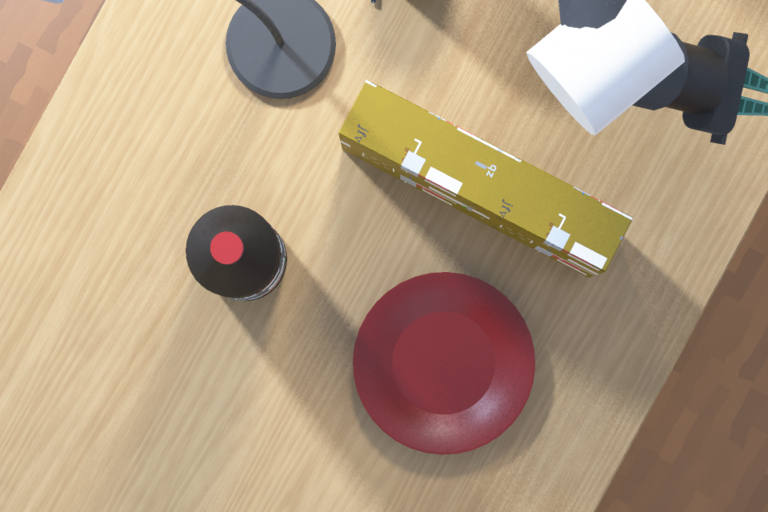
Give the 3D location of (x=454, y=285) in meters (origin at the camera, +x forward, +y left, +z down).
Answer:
(2.655, -0.073, 0.030)

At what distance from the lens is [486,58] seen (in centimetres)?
268.1

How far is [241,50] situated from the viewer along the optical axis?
104.86 inches

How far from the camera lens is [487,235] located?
105.28 inches

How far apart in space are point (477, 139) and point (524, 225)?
0.310 feet

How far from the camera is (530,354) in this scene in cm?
264.9

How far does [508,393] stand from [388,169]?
0.877 feet

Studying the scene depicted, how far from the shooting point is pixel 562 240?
2.463 metres

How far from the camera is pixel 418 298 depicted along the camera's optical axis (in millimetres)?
2660

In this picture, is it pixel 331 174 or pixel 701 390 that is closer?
pixel 331 174

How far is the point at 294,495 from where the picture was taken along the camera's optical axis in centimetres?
266.5

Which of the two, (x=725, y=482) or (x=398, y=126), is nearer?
(x=398, y=126)

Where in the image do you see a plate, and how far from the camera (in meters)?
(444, 363), 2.666 meters

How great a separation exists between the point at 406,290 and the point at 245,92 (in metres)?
0.268

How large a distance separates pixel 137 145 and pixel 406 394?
0.385 metres

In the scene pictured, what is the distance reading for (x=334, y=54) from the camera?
266.7 cm

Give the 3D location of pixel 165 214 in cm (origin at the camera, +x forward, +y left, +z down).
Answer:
(267.6, 22.9, -4.3)

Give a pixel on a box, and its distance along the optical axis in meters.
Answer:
(482, 181), 2.465 meters

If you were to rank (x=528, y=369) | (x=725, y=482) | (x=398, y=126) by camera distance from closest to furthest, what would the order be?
1. (x=398, y=126)
2. (x=528, y=369)
3. (x=725, y=482)
